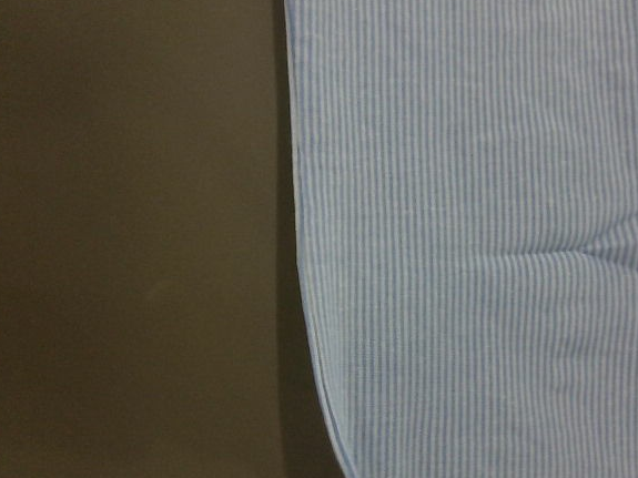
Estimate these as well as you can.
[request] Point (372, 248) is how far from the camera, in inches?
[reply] Around 6.5 inches
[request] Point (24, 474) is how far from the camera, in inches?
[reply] Around 5.9 inches
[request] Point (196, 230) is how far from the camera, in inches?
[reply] Around 6.3 inches
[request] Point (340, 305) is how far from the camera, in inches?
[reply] Around 6.5 inches
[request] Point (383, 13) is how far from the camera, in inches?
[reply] Around 6.7 inches
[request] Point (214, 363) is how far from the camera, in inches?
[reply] Around 6.2 inches
